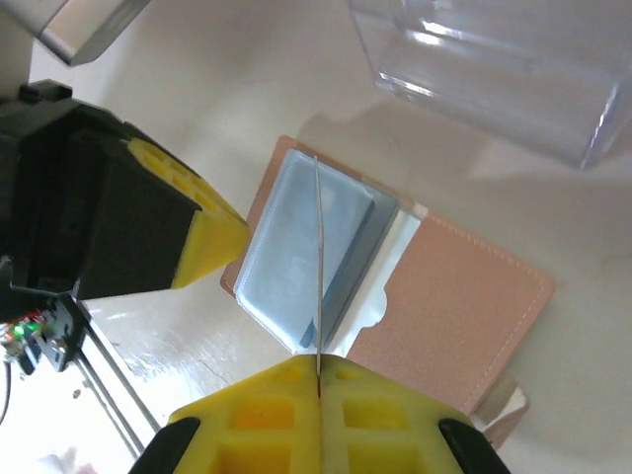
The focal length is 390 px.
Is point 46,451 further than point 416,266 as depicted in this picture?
Yes

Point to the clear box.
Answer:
(494,69)

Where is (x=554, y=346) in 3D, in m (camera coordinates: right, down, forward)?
(0.094, 0.043, 0.150)

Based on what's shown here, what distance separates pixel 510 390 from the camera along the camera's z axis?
15.8 centimetres

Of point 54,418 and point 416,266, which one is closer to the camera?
point 416,266

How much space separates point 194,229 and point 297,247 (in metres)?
0.071

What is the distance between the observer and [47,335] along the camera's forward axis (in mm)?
393

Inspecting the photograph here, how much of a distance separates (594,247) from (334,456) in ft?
0.454

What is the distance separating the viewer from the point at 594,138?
0.474ft

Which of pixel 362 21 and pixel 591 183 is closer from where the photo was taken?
pixel 591 183

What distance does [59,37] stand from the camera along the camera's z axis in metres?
0.111

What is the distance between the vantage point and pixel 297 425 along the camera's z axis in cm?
6.2

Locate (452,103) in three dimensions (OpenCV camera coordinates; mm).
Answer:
(63, -61, 175)

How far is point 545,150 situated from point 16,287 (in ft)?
0.671

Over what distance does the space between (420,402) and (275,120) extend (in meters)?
0.199

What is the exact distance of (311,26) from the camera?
0.222 meters

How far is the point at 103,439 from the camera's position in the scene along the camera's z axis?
13.42 inches

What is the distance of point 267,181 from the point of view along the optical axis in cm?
23.1
